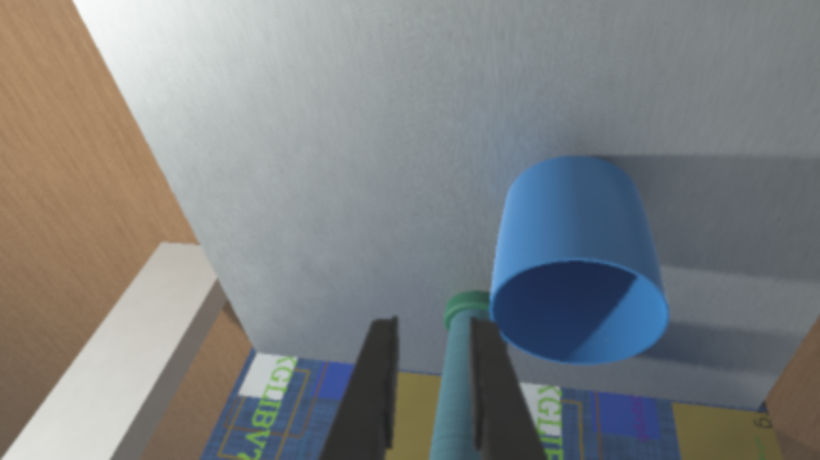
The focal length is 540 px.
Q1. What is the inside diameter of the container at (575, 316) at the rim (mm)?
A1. 134 mm

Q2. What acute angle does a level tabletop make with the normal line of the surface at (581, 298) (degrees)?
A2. 3°

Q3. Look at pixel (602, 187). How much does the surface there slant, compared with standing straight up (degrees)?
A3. 4°

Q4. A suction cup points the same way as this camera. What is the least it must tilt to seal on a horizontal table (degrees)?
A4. 47°

